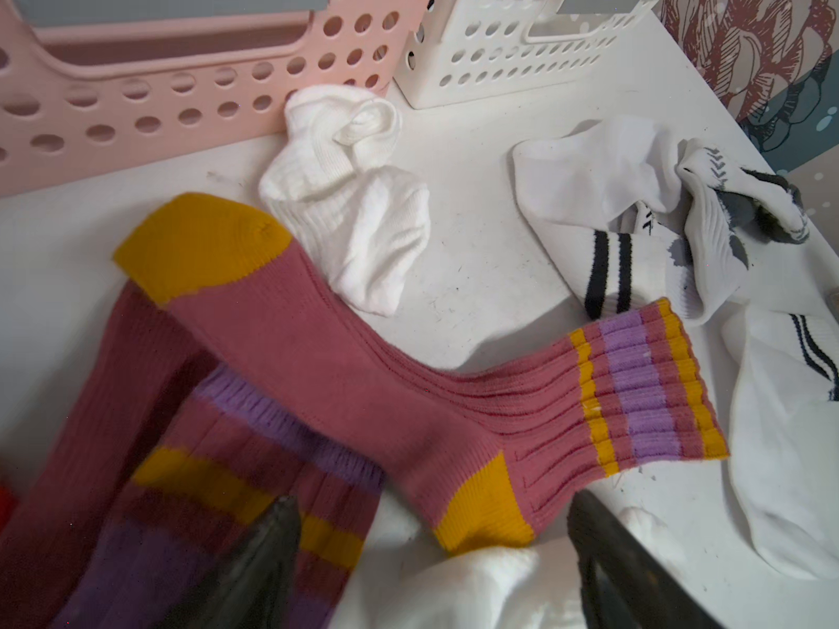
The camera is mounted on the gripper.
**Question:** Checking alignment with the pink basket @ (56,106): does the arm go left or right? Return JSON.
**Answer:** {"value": "left"}

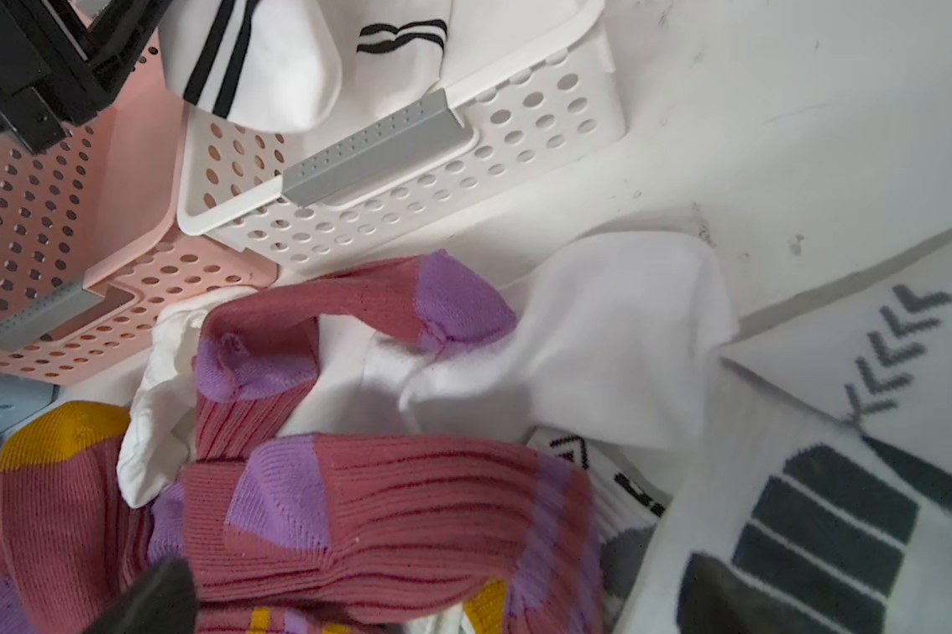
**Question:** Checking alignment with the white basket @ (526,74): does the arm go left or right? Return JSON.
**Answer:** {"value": "right"}

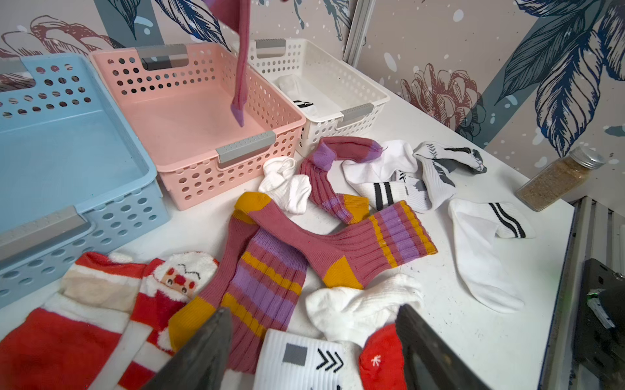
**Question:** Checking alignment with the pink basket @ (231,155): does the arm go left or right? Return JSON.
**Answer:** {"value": "left"}

